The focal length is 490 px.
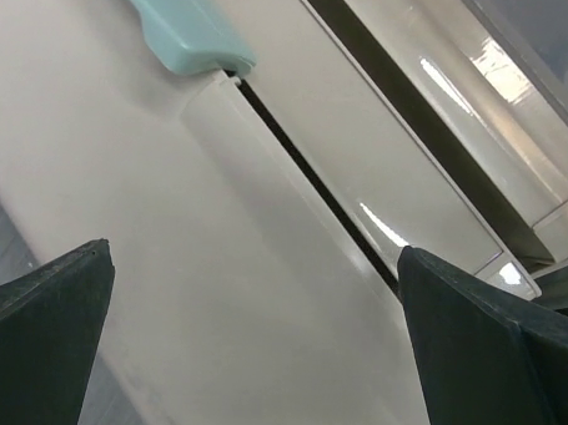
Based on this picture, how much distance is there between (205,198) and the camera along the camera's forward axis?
0.589ft

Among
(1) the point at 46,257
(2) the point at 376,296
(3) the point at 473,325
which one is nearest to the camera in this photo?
(3) the point at 473,325

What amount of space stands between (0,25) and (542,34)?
0.25 metres

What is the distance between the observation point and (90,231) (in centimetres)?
18.8

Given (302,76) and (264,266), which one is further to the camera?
(302,76)

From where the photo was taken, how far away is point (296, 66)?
0.22 metres

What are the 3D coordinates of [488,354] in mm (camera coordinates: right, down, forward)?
(39, 27, 95)

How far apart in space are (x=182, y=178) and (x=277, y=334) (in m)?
0.07

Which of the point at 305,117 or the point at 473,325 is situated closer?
the point at 473,325

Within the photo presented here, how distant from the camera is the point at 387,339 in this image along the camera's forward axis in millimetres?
170

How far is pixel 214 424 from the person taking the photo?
0.18m

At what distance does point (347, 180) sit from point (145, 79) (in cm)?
9.3

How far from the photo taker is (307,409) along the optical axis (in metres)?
0.18

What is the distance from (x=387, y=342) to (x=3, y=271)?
314 millimetres

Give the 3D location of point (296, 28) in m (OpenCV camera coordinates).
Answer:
(0.005, -0.083, 0.218)

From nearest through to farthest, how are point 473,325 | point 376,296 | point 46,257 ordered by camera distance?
point 473,325 → point 376,296 → point 46,257

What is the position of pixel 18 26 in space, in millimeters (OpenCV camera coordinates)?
(-109, -76, 193)

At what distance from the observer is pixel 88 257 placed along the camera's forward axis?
4.98 inches

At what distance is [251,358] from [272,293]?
0.03 m

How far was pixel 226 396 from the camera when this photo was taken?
0.18 metres

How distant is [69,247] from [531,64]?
0.21 meters

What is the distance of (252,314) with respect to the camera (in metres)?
0.18
